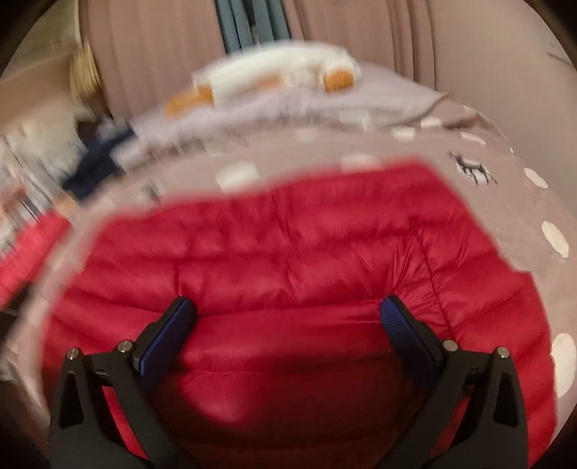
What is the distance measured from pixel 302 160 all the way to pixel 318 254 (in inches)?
10.04

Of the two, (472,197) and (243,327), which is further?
(472,197)

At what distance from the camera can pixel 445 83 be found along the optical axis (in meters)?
0.846

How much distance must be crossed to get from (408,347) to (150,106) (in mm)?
1741

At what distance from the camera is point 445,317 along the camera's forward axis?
95mm

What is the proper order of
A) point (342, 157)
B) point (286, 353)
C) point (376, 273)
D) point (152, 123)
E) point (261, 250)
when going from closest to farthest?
point (286, 353), point (376, 273), point (261, 250), point (342, 157), point (152, 123)

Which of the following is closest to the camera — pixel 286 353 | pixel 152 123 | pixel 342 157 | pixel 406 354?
pixel 406 354

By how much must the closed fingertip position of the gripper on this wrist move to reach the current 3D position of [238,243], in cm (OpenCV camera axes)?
(-3.6, -3.2, 2.1)

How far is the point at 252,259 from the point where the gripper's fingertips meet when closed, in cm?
3.4

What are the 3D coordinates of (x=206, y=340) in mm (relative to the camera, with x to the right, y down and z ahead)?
(-43, 54, 100)

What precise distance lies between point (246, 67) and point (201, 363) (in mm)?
751

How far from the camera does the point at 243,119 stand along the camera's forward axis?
0.448m

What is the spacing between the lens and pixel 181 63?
95.0 centimetres

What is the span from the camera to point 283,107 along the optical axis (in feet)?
1.467

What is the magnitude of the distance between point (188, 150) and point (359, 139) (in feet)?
1.302

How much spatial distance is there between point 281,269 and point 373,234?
65 mm

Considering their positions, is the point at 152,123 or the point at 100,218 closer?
the point at 100,218

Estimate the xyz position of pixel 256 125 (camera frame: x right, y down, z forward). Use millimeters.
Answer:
(-74, -252, 455)

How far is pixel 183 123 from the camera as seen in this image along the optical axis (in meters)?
0.485

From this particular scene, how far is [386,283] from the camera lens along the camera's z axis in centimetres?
11.9

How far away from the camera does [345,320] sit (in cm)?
10.9

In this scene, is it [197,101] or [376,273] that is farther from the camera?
[197,101]

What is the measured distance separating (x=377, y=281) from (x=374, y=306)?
0.55 inches

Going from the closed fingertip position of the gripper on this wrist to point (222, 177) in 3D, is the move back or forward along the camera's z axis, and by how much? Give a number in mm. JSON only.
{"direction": "forward", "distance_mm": 232}

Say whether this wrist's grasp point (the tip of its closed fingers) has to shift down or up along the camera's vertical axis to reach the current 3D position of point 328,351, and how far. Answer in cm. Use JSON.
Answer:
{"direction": "down", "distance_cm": 1.9}

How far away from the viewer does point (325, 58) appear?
57.3cm

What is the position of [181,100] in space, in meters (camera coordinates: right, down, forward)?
(-0.396, -0.499, 0.631)
